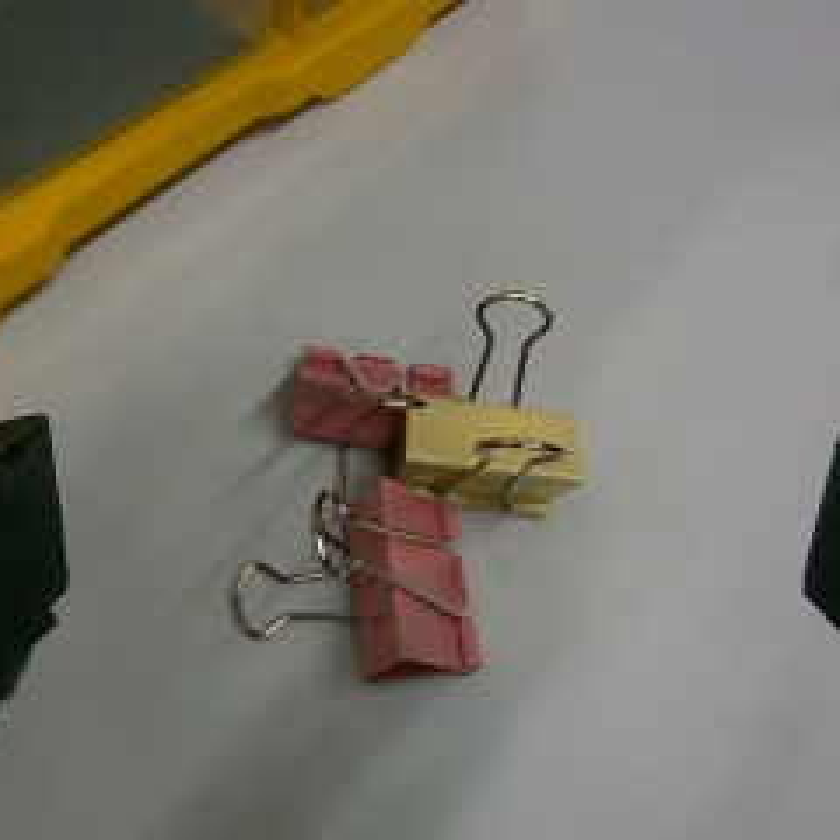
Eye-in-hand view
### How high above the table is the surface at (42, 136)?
Around 1.4 inches

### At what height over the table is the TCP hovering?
Around 3.1 inches

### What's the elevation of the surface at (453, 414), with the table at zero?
Around 1.0 inches

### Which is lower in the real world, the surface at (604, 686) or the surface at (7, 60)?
The surface at (604, 686)

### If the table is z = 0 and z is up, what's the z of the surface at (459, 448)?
Around 1.0 inches

